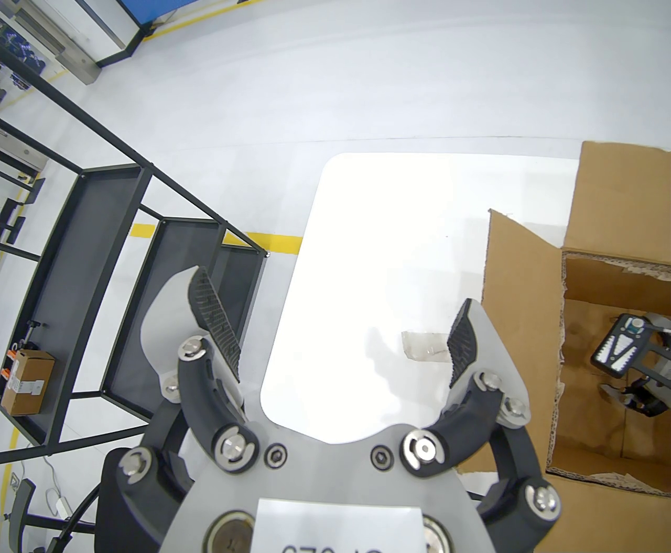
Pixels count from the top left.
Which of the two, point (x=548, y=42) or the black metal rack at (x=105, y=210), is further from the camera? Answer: point (x=548, y=42)
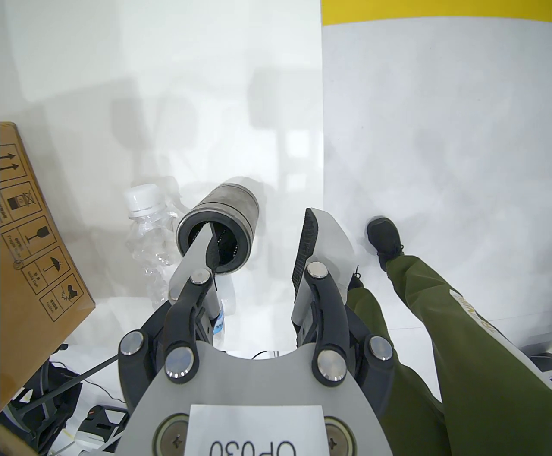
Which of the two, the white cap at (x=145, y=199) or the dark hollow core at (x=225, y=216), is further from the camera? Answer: the white cap
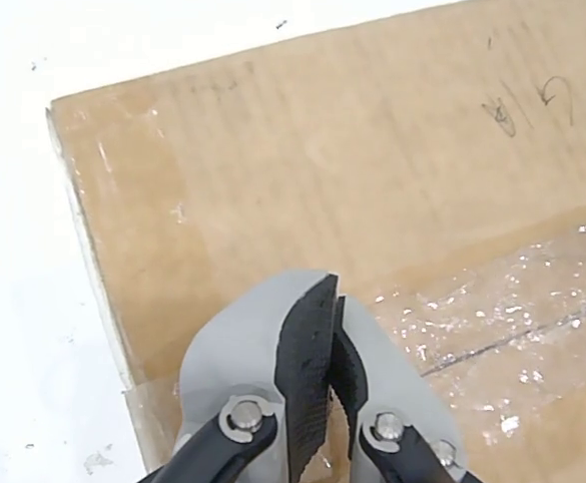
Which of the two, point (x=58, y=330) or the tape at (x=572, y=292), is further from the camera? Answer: point (x=58, y=330)
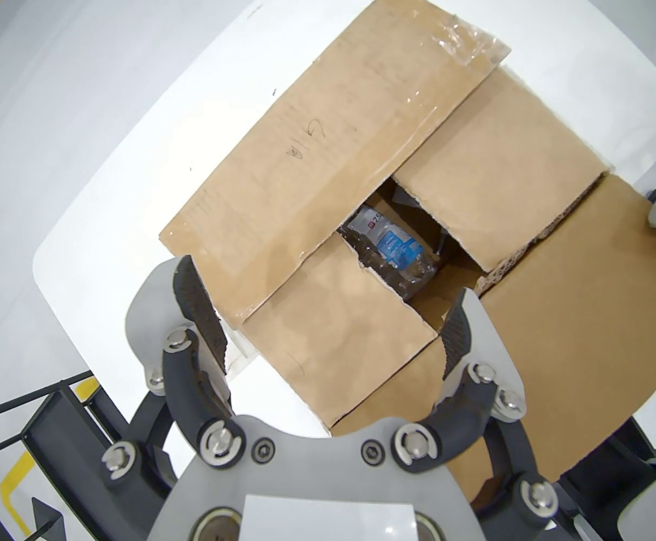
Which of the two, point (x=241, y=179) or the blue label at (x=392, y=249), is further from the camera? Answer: the blue label at (x=392, y=249)
